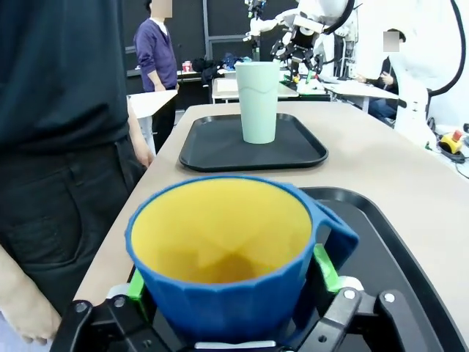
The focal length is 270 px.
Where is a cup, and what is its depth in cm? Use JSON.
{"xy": [256, 77], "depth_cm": 46.4}
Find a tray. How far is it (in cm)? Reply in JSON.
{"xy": [215, 148], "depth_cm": 50.9}
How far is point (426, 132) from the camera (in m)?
0.77
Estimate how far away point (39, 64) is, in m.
0.22
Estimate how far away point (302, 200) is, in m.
0.12
